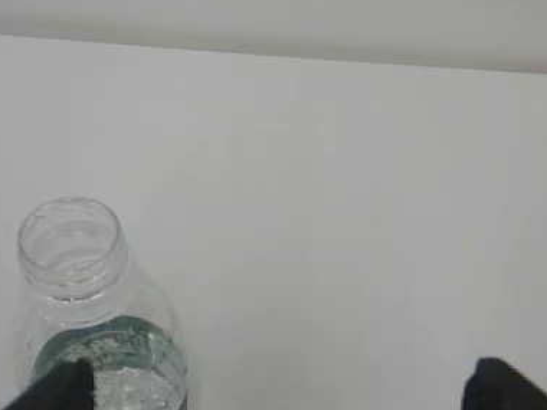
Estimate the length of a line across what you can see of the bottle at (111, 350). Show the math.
True span ≈ 5.7 cm
Endpoints: (20, 353), (181, 348)
Span in pixels = sqrt((181 - 20)^2 + (353 - 348)^2) = 161 px
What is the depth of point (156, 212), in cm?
42.7
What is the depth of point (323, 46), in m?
0.536
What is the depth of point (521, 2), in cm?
50.2
